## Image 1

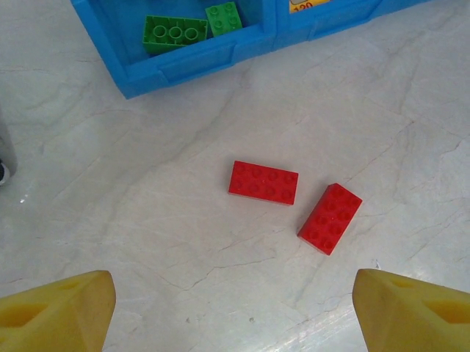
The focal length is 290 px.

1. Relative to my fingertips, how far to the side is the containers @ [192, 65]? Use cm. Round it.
4 cm left
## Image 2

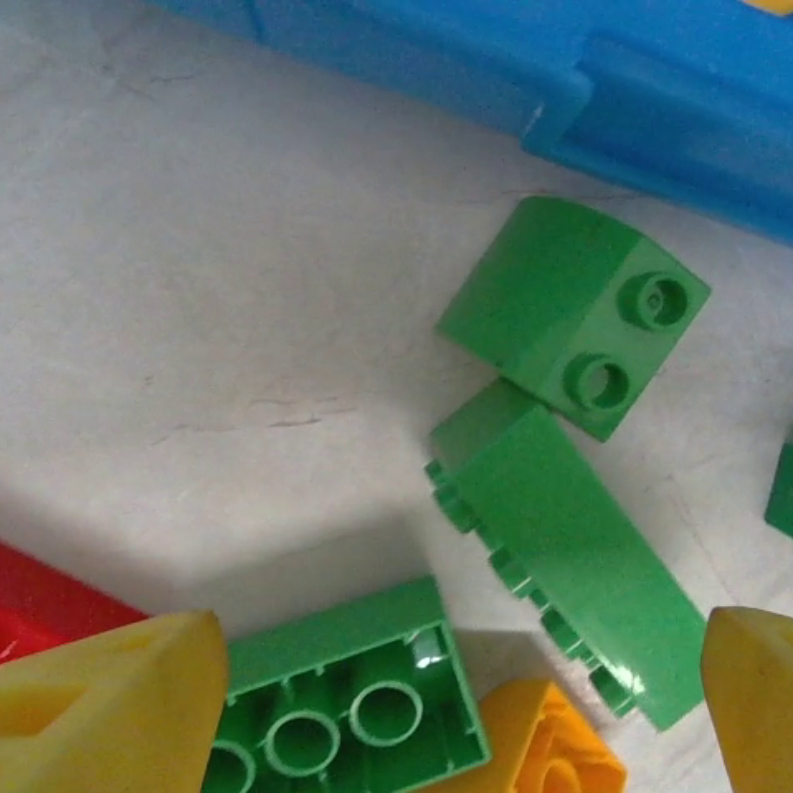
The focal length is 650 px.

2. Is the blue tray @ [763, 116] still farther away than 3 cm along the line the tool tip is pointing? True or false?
false
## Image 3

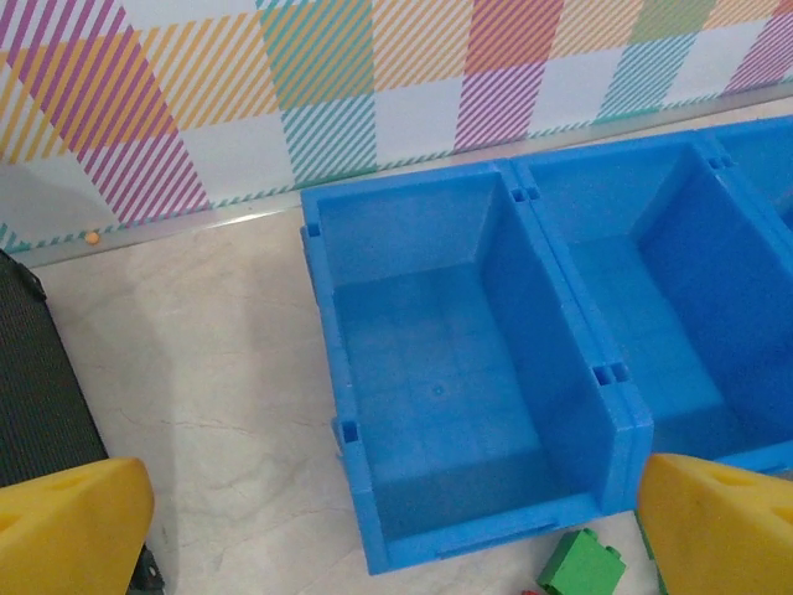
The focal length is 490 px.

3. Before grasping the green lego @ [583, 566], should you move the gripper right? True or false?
true
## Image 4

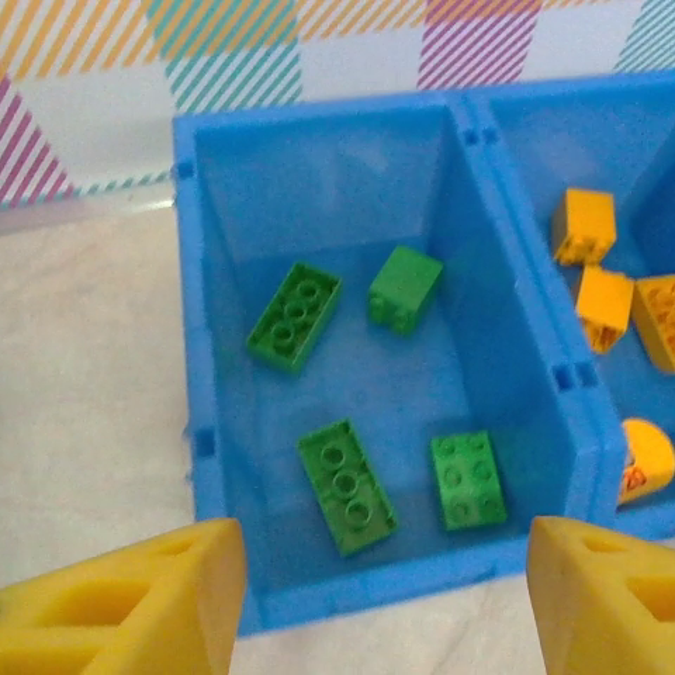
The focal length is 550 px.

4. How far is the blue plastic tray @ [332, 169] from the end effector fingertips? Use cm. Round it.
around 26 cm
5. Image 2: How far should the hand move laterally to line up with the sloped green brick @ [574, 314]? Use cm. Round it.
2 cm right
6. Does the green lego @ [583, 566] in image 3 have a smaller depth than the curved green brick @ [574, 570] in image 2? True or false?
false
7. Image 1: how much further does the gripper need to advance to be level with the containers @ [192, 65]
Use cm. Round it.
around 22 cm
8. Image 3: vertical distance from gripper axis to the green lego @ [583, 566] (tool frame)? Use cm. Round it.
20 cm down
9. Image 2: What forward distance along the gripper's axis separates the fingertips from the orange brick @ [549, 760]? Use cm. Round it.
around 2 cm
